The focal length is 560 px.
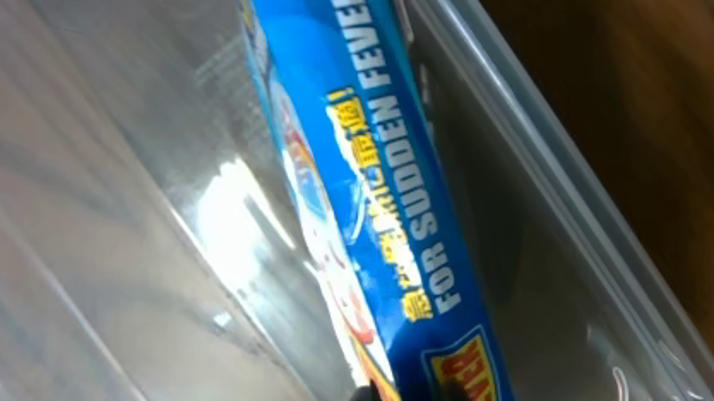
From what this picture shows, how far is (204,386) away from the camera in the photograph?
0.228 metres

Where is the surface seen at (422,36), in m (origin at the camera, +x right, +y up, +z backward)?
(0.023, 0.056, -0.191)

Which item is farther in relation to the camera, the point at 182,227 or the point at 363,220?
the point at 182,227

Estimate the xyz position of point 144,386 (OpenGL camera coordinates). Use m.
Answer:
(-0.087, -0.077, -0.233)

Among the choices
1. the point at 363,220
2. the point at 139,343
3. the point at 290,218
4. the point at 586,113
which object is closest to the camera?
the point at 363,220

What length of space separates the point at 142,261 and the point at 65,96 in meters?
0.068

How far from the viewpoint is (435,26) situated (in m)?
0.191

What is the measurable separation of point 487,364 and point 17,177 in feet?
0.685

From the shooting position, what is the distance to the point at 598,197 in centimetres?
18.8

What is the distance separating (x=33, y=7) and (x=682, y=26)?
232 millimetres

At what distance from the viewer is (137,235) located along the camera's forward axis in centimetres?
22.4

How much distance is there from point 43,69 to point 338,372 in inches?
6.33

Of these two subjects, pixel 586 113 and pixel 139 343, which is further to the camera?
pixel 139 343

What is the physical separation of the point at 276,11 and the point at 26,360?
8.57 inches

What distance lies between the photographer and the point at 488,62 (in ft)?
0.619

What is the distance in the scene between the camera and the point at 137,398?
23.5 cm

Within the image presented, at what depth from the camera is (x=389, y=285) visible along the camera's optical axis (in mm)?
95

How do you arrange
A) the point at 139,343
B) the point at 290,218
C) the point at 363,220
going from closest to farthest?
the point at 363,220 → the point at 290,218 → the point at 139,343

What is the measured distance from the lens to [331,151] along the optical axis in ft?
0.310

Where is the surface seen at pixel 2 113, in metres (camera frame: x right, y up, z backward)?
(-0.137, 0.033, -0.229)

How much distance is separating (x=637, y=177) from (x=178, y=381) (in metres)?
0.193

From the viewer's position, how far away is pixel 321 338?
21.5 centimetres

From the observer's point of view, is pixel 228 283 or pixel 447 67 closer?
pixel 447 67
